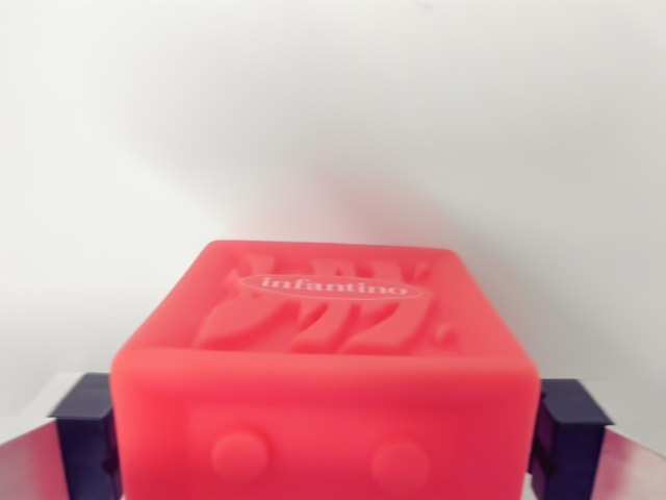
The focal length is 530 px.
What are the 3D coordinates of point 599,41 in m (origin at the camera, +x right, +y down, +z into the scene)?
(0.050, -0.041, 0.103)

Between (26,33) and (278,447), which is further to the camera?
(26,33)

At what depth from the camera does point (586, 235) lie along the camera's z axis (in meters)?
0.114

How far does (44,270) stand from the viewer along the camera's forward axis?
0.117 meters

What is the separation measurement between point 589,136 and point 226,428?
0.089 metres

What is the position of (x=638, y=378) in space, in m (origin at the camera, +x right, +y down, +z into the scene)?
(0.069, 0.029, 0.124)

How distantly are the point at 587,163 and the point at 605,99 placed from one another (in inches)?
0.50

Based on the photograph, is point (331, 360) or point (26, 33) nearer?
point (331, 360)

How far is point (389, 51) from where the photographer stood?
104 mm

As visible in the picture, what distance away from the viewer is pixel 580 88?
10.6cm

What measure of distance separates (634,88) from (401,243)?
2.18 inches

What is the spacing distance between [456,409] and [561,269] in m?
0.058

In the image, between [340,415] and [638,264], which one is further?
[638,264]

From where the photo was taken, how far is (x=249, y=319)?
0.264ft

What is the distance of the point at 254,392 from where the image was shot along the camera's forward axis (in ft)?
0.229

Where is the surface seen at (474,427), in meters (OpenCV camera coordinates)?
(0.018, 0.024, 0.072)

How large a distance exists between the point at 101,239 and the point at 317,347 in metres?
0.064

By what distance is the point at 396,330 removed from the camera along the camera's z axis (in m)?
0.080

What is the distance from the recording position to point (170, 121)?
0.108 meters

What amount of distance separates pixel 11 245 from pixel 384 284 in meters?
0.082

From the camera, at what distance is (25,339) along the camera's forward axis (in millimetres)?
122
